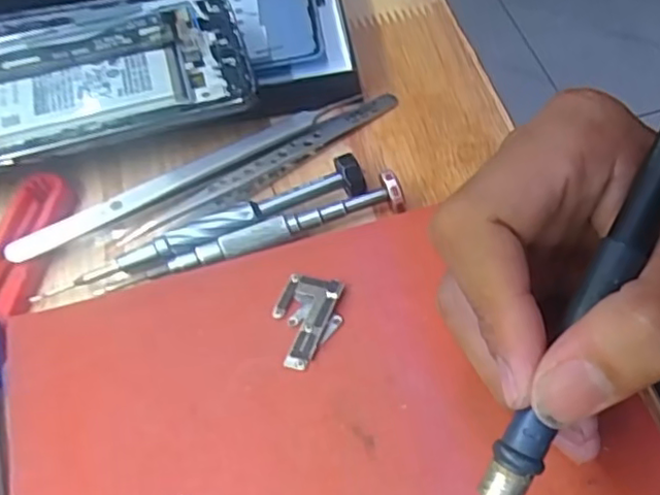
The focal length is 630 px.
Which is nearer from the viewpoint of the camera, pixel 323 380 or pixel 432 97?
pixel 323 380

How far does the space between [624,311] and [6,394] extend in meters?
0.205

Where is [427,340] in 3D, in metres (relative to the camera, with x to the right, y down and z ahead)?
(0.035, 0.033, 0.219)

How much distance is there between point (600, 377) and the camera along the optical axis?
0.428 feet

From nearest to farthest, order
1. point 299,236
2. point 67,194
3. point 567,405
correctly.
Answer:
point 567,405 < point 299,236 < point 67,194

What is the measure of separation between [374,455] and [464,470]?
2.9 centimetres

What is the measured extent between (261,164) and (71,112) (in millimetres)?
72

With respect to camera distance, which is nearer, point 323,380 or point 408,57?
point 323,380

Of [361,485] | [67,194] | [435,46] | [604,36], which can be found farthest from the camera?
[604,36]

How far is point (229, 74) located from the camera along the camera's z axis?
0.300m

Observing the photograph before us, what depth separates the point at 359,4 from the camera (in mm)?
356

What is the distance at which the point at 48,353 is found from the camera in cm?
24.5

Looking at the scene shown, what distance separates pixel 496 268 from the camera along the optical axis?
14.2 centimetres

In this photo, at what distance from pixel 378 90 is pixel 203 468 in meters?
0.190

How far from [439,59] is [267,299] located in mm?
156

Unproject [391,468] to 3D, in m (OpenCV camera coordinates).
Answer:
(0.019, 0.070, 0.193)

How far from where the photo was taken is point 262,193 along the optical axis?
0.289 m

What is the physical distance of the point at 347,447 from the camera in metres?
0.200

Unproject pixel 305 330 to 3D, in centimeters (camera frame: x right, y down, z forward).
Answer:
(-0.7, 3.0, 23.1)

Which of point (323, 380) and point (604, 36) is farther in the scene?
point (604, 36)

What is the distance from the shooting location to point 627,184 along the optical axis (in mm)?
152

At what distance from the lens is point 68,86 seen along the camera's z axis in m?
0.301

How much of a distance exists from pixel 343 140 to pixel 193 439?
0.480ft
